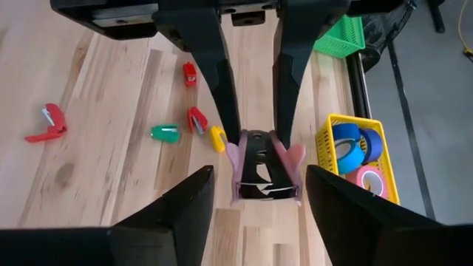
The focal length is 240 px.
Query: Measured only along the gripper's pointing direction, how far away from the fingertips is the tape rolls seen at (357, 151)?
Result: Approximately 245 millimeters
Query: Compute the lateral displacement of the tape rolls seen at (357, 151) from the center of the fingertips.
Result: 171 millimeters to the right
